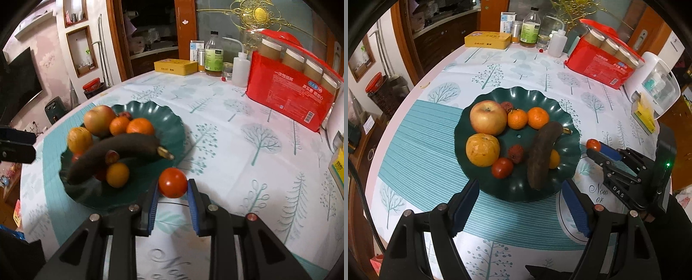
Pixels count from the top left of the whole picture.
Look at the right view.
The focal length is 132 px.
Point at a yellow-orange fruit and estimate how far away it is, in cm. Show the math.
Position in the image: (482, 150)
Edge pixels: (465, 150), (500, 150)
Size in pixels = 500 - 465 = 35 px
Actual size ~ 5.3 cm
Depth = focal length * actual size / size in pixels = 132 * 5.3 / 35 = 20.0 cm
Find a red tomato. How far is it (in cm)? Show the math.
Position in the image: (502, 168)
Edge pixels: (494, 176), (510, 160)
Size in pixels = sqrt((510 - 494)**2 + (176 - 160)**2) = 23 px
Actual size ~ 3.6 cm
Depth = focal length * actual size / size in pixels = 132 * 3.6 / 23 = 20.7 cm
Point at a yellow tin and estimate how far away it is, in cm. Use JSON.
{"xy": [488, 40], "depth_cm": 38.4}
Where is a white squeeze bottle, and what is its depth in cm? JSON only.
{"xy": [557, 43], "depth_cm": 39.4}
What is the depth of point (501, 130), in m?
0.23
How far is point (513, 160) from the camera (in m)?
0.22
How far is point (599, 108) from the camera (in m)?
0.35
